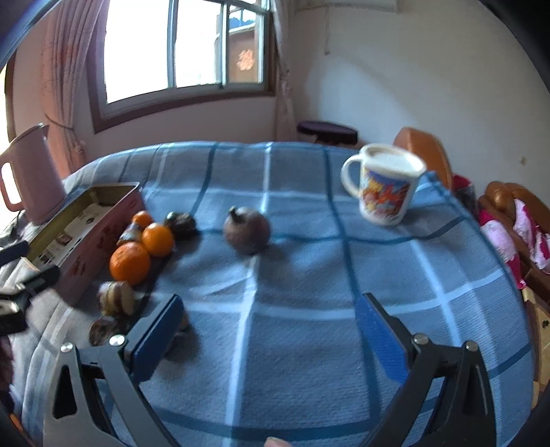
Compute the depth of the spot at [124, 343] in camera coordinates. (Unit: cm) 6.1 cm
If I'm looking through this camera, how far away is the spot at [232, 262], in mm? 219 mm
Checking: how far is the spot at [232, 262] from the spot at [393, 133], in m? 2.387 m
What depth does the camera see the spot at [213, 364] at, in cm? 13.3 cm
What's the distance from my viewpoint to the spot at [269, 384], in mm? 122 mm
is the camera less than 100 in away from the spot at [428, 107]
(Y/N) Y
